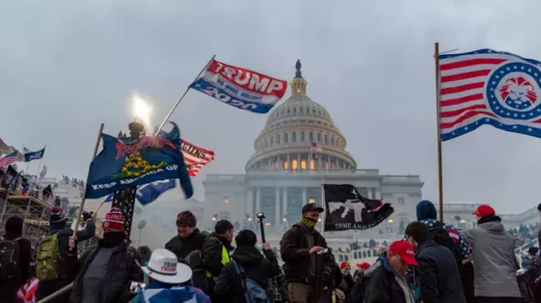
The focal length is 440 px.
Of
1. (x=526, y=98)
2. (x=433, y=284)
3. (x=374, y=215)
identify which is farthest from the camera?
(x=374, y=215)

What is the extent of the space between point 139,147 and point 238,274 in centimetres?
297

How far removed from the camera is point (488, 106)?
26.9 ft

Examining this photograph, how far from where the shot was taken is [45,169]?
5847cm

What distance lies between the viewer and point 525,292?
20.0 feet

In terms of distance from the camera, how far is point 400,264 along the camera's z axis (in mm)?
3846

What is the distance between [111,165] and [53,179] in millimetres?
60752

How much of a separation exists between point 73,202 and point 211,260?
53.9 metres

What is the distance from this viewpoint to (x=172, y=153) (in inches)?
271

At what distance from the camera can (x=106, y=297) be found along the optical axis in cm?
403

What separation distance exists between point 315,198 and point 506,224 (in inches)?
1265

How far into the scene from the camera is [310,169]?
7656 centimetres

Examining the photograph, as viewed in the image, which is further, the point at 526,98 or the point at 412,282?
the point at 526,98

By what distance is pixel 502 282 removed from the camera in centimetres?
538

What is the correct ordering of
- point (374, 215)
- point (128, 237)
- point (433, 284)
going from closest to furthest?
point (433, 284) → point (128, 237) → point (374, 215)

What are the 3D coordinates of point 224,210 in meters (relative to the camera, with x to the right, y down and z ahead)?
(-7.61, 9.63, 72.25)

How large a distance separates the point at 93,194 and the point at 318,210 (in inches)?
119

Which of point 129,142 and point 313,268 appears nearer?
point 313,268

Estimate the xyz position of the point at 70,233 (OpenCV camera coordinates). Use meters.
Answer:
(-2.43, 1.00, 5.34)

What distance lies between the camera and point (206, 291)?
15.6 feet

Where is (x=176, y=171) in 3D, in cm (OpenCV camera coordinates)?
(-146, 31, 683)

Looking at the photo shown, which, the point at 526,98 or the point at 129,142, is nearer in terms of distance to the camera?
the point at 129,142

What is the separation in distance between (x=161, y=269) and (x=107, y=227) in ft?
5.10
